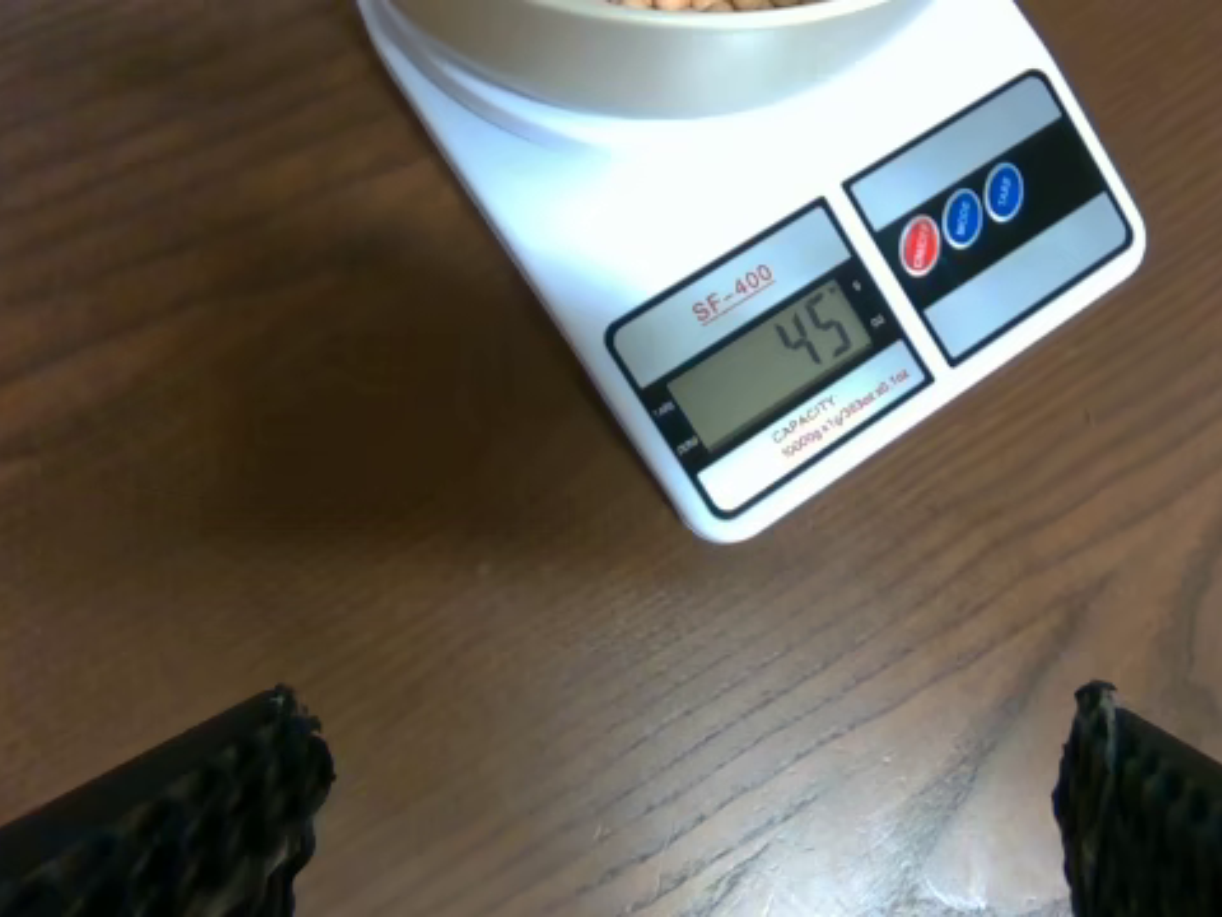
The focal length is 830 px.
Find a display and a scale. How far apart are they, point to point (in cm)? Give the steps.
Display: at (785, 355), depth ≈ 20.6 cm
Scale: at (798, 258), depth ≈ 20.7 cm
Gap in the image plane ≈ 2.5 cm
Depth gap = 20.7 − 20.6 = 0.1 cm
Distance = √(gap in the image plane² + depth gap²) = √(2.5² + 0.1²) = 2.5 cm
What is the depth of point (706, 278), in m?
0.20
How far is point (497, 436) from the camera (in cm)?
21.0
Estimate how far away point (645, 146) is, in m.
0.20
